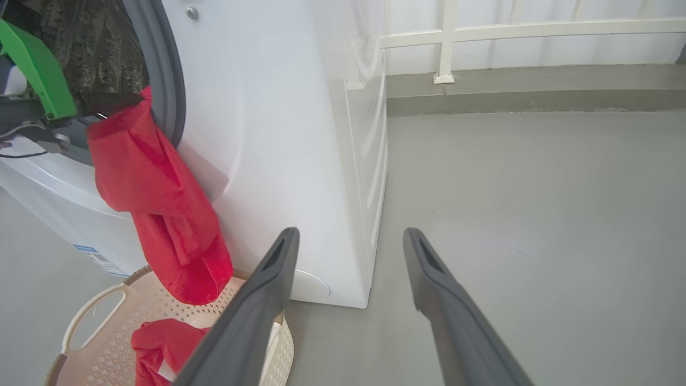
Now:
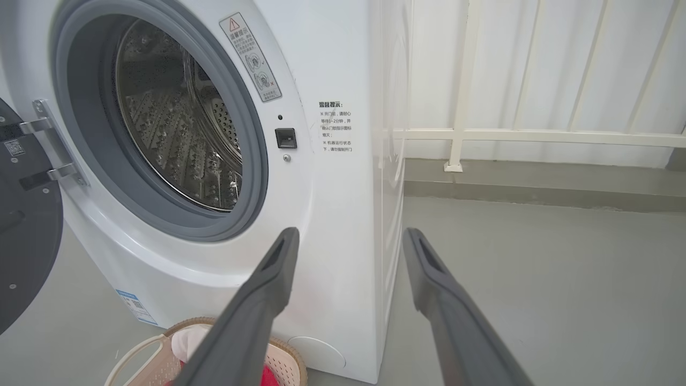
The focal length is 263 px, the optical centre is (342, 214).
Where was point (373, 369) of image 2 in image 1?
[360, 295]
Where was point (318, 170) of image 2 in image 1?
[234, 22]
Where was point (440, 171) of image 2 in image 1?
[429, 84]
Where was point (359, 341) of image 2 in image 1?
[340, 267]
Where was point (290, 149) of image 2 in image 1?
[195, 1]
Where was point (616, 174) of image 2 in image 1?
[622, 72]
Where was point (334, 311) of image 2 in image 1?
[305, 235]
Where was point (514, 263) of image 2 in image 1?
[511, 175]
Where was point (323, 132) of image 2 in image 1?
out of view
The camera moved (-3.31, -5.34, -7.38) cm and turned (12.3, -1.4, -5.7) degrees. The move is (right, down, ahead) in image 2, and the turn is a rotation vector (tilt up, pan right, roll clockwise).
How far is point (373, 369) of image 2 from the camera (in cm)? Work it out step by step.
In image 1: (360, 295)
Lens distortion: small
Corrected for the turn = (360, 295) rotated by (-12.3, 1.4, 5.7) degrees = (357, 364)
Parallax in x = 357 − 373 = -16 px
Pixels from centre = 357 − 342 = 15 px
Depth = (focal length × move right − pixels from centre × move ahead) ÷ parallax = (263 × (-3.31) − 15 × (-7.38)) ÷ (-16) = (-870.53 − (-110.7)) ÷ (-16) = -759.83 ÷ (-16) = 47.5 cm
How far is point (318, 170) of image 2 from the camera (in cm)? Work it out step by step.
In image 1: (234, 22)
Lens distortion: small
Corrected for the turn = (234, 22) rotated by (-12.3, 1.4, 5.7) degrees = (268, 91)
Parallax in y = 91 − 170 = -79 px
Pixels from centre = 91 − 214 = -123 px
Depth = (focal length × move down − pixels from centre × move ahead) ÷ parallax = (263 × (-5.34) − (-123) × (-7.38)) ÷ (-79) = (-1404.42 − 907.74) ÷ (-79) = -2312.16 ÷ (-79) = 29.3 cm
